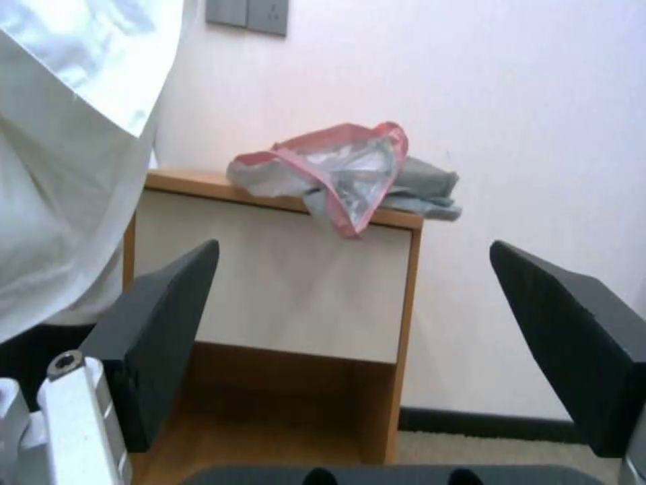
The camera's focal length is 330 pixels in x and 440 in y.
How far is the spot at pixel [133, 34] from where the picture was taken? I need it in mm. 245 millimetres or so.
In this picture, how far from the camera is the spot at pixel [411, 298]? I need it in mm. About 466 millimetres.
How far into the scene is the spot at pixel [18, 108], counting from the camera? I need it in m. Its depth is about 0.239 metres.
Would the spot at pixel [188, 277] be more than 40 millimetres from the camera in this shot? yes
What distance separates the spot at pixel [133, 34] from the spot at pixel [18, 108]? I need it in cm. approx 9.2 centimetres
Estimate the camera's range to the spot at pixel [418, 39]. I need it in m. The spot at pixel [418, 39] sits about 0.753 metres away.
